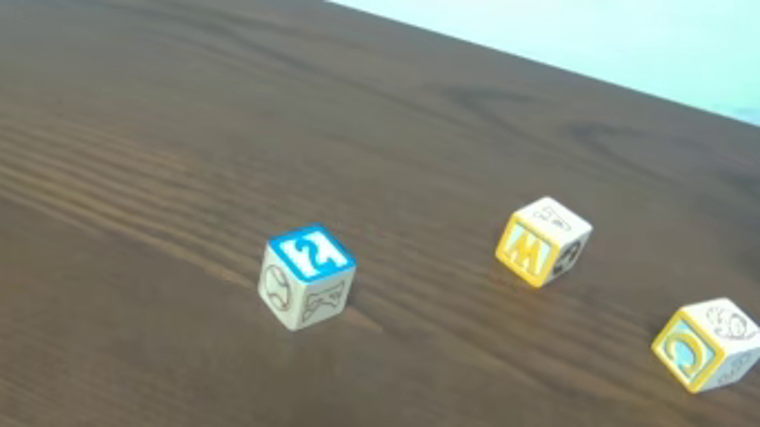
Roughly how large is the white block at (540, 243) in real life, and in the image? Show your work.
True size ≈ 4.0 cm
Edge pixels: (520, 274), (564, 207)
Apparent size = √((564 − 520)² + (274 − 207)²) = 80 px
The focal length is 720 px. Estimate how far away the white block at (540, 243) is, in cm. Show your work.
Distance from the camera = focal length × true size / apparent size = 720 × 4.0 / 80 = 36.0 cm
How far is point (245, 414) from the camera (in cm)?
28.1
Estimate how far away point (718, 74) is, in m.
0.568
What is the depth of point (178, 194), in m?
0.375
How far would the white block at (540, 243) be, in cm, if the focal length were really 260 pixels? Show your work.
Distance from the camera = focal length × true size / apparent size = 260 × 4.0 / 80 = 13.0 cm
